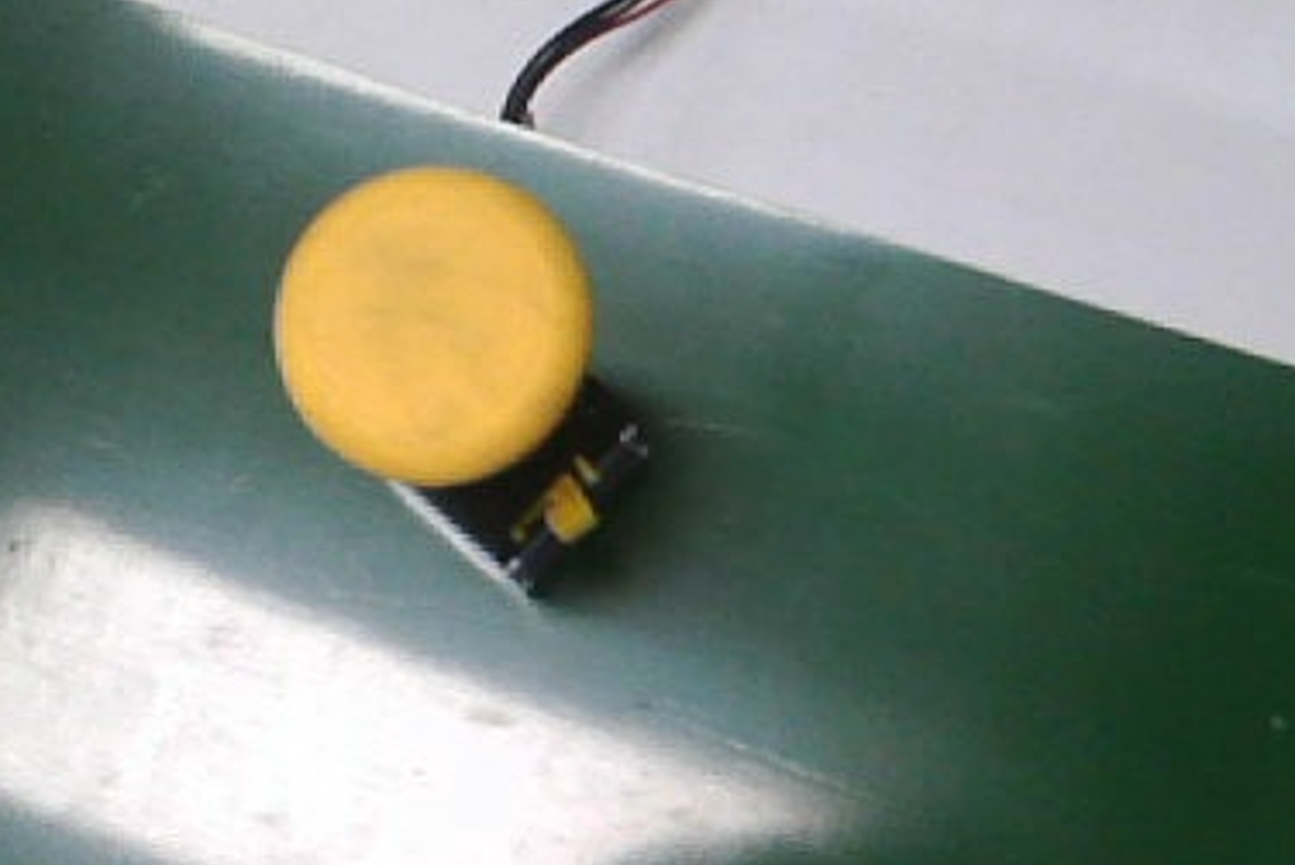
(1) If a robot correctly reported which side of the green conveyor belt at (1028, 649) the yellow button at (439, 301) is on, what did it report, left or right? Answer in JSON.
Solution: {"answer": "left"}
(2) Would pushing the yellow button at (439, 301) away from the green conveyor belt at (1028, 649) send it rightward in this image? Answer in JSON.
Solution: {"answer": "no"}
